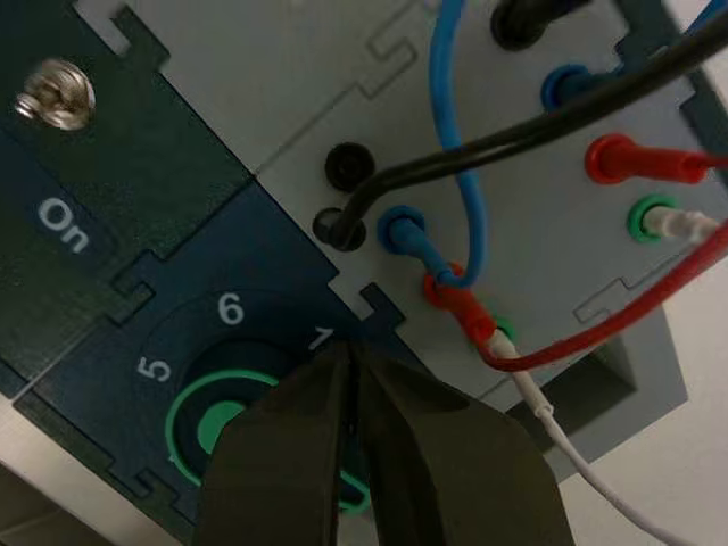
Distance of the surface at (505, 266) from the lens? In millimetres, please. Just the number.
148
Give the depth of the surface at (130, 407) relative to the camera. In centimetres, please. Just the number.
15.1
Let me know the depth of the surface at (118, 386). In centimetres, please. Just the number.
14.9
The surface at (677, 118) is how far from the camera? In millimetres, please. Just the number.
139
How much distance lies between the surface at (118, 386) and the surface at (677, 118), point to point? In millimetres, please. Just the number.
182
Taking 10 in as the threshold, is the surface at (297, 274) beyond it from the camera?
No.
